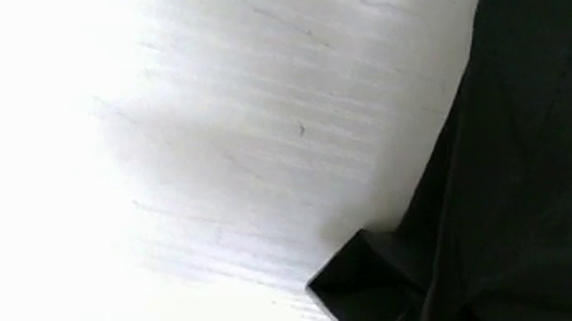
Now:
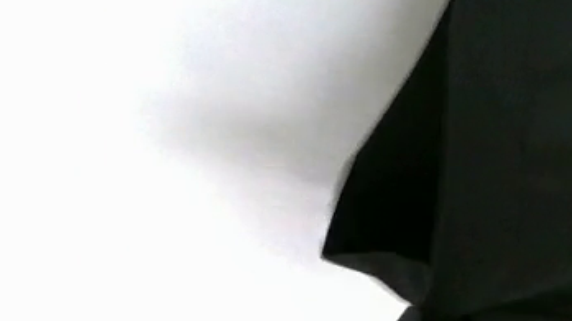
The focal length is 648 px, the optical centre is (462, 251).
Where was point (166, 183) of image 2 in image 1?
[66, 205]
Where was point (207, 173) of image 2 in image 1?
[127, 192]
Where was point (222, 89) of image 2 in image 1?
[130, 66]
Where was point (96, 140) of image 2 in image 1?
out of view
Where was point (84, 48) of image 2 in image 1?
out of view
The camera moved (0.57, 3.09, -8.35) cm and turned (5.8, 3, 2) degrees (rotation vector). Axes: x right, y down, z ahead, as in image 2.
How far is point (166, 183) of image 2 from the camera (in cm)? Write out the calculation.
In image 1: (66, 205)
Lens distortion: small
With the camera's turn undone = (66, 205) rotated by (-5.8, -3, -2) degrees = (18, 285)
Disparity in x = 18 - 166 = -148 px
Pixels from centre = 18 - 462 = -444 px
Depth = (focal length * move right - pixels from centre * move ahead) / disparity = (648 * 0.57 - (-444) * (-8.35)) / (-148) = (369.36 - 3707.4) / (-148) = -3338.04 / (-148) = 22.6 cm
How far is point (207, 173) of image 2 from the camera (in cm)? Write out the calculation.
In image 1: (127, 192)
Lens distortion: small
With the camera's turn undone = (127, 192) rotated by (-5.8, -3, -2) degrees = (83, 270)
Disparity in x = 83 - 207 = -124 px
Pixels from centre = 83 - 462 = -379 px
Depth = (focal length * move right - pixels from centre * move ahead) / disparity = (648 * 0.57 - (-379) * (-8.35)) / (-124) = (369.36 - 3164.65) / (-124) = -2795.29 / (-124) = 22.5 cm
